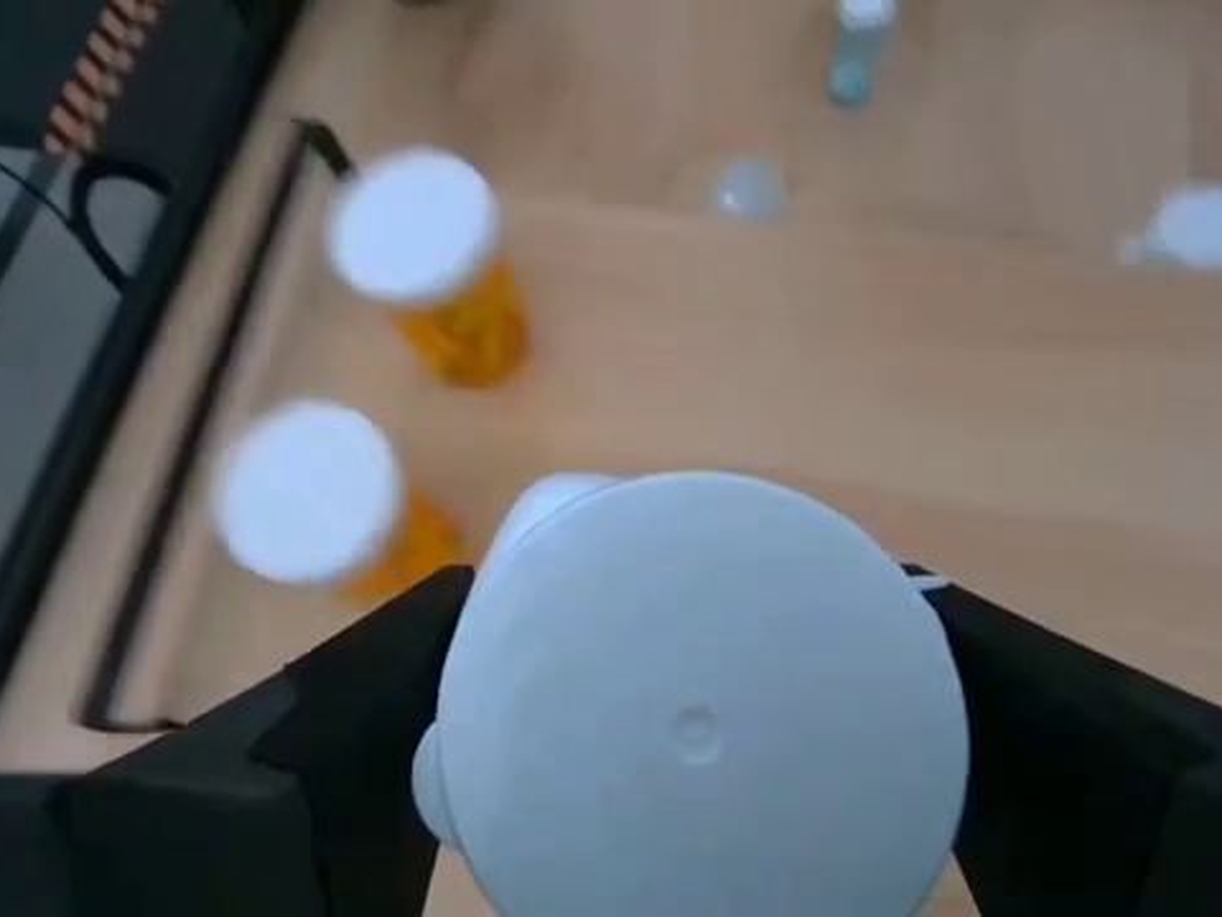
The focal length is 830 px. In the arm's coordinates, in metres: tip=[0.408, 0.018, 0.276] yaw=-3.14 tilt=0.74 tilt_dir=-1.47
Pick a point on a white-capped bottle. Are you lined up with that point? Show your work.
White-capped bottle: at (703, 701)
Going straight down, the gripper lands at: (678, 610)
Error right in the picture ≈ 0.002 m
Error up in the picture ≈ -0.016 m
Picture right, in the arm's axes = (cos(yaw), sin(yaw)) = (cos(-3.14), sin(-3.14)) = (-1.000, -0.002)
Picture up, in the arm's axes = (-sin(yaw), cos(yaw)) = (0.002, -1.000)
Move = error right * picture right + error up * picture up = 0.002 * (-1.000, -0.002) + (-0.016) * (0.002, -1.000) = (-0.002, 0.016) m
New position = tip + move = (0.408, 0.018) + (-0.002, 0.016) = (0.406, 0.034) m
Distance to move = sqrt((-0.002)^2 + 0.016^2) = 0.016 m
Lined up (within 0.02 m)? 0.016 < 0.02, so yes
